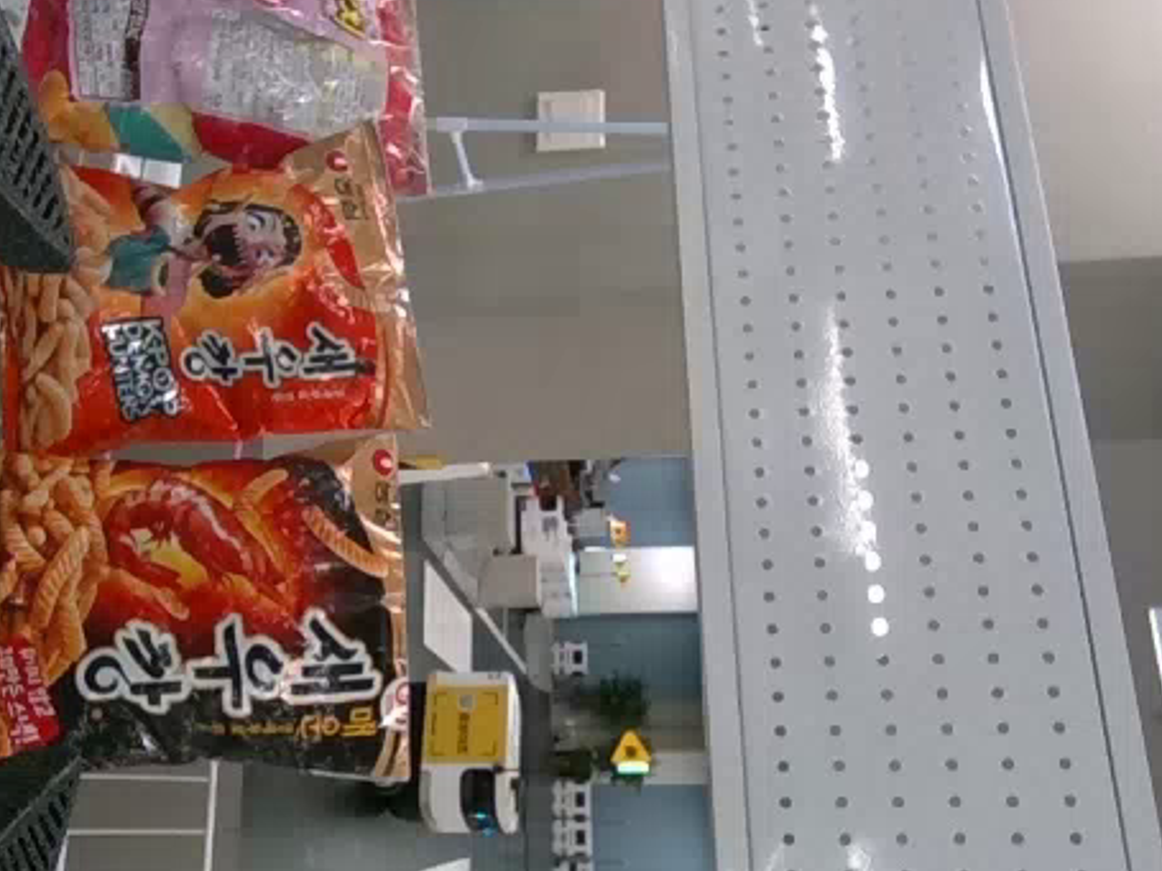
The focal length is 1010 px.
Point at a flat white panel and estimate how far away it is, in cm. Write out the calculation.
Location: (892, 537)
Edge pixels: (698, 562), (1097, 496)
Span in the image = √((1097 − 698)² + (562 − 496)²) = 404 px
Real span ≈ 19.6 cm
Distance from the camera = focal length × real span / span in the image = 1010 × 19.6 / 404 = 49.0 cm
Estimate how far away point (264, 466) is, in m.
0.493
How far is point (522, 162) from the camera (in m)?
1.788
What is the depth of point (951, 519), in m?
0.490
